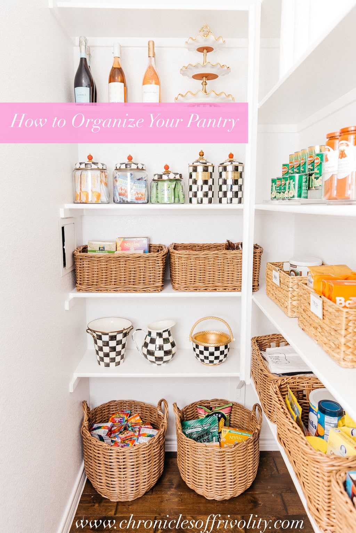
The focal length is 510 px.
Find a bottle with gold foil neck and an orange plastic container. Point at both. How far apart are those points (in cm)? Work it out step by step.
Bottle with gold foil neck: at (151, 79), depth ≈ 205.7 cm
Orange plastic container: at (330, 165), depth ≈ 131.8 cm
Offset across the image ≈ 71.0 cm
Depth offset = 205.7 - 131.8 = 73.9 cm
Straight-line distance = √(offset across the image² + depth offset²) = √(71.0² + 73.9²) = 102.5 cm
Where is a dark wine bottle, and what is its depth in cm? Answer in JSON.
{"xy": [83, 76], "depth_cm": 203.0}
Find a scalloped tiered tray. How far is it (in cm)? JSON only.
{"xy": [204, 68], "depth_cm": 201.8}
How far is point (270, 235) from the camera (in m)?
2.311
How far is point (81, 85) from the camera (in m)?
2.028
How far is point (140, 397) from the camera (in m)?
2.442
